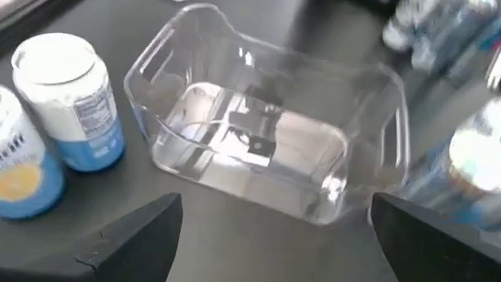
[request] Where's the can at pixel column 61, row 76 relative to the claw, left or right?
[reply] left
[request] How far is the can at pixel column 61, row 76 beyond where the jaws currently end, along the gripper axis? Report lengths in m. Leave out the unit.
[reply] 0.124
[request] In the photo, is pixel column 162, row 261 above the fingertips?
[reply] no
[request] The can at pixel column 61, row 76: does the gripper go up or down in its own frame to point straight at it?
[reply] up
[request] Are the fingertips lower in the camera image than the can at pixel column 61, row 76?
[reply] yes
